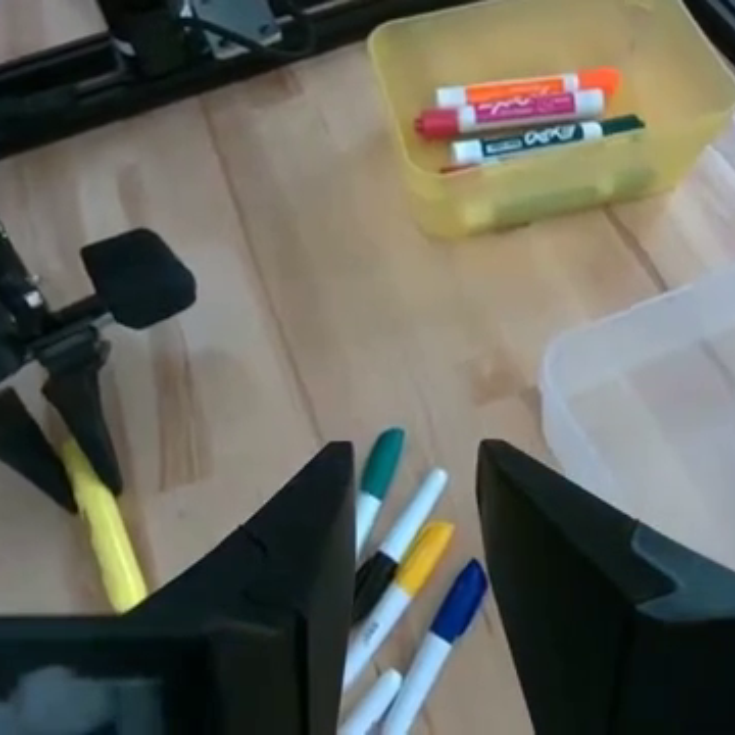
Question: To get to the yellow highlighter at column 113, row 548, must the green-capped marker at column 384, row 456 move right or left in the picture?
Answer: Left.

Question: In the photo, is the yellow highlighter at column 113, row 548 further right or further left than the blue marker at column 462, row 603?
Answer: Left.

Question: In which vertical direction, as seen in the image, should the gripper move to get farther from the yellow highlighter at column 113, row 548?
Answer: Up.

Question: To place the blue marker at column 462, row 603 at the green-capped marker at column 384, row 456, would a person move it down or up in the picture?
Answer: Up.

